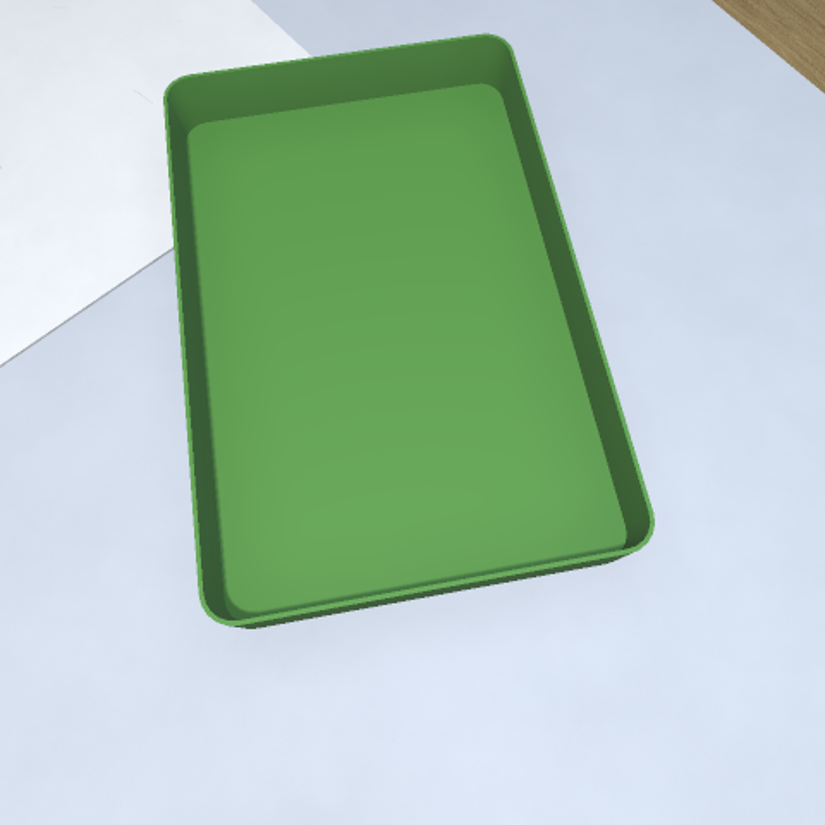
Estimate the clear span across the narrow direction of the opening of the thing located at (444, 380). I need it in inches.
Approx. 8.0 inches.
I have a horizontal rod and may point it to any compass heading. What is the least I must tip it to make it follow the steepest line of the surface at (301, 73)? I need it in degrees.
Approx. 90 deg.
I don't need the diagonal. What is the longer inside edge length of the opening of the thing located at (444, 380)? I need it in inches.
Approx. 12.2 inches.
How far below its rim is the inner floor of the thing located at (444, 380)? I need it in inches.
Approx. 1.4 inches.
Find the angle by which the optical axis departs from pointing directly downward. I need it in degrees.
Approx. 20 deg.
